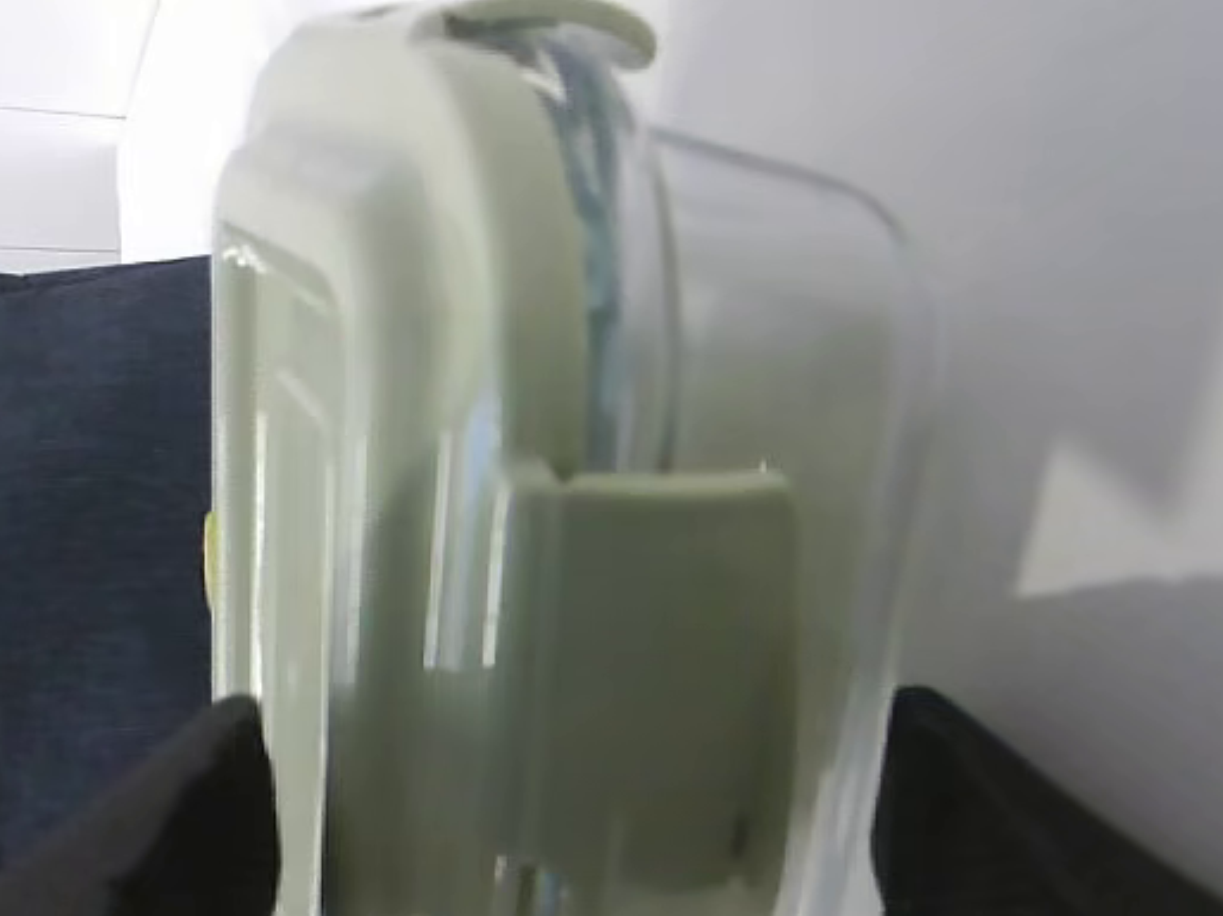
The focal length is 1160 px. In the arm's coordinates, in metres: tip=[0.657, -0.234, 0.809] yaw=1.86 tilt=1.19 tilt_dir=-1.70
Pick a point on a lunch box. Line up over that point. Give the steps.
Lunch box: pixel (524, 595)
Spot straight below the gripper: (841, 737)
Error right in the picture ≈ 0.028 m (measured in the arm's xy plane; from this camera angle, the point appears left of the landing spot)
Error up in the picture ≈ 0.022 m
Picture right, in the arm's axes = (cos(yaw), sin(yaw)) = (cos(1.86), sin(1.86)) = (-0.285, 0.958)
Picture up, in the arm's axes = (-sin(yaw), cos(yaw)) = (-0.958, -0.285)
Move = error right * picture right + error up * picture up = 0.028 * (-0.285, 0.958) + 0.022 * (-0.958, -0.285) = (-0.029, 0.021) m
Target = tip + move = (0.657, -0.234) + (-0.029, 0.021) = (0.628, -0.213) m
Length of the move = sqrt((-0.029)^2 + 0.021^2) = 0.036 m
Lined up to begin with (within 0.02 m)? 0.036 >= 0.02, so no
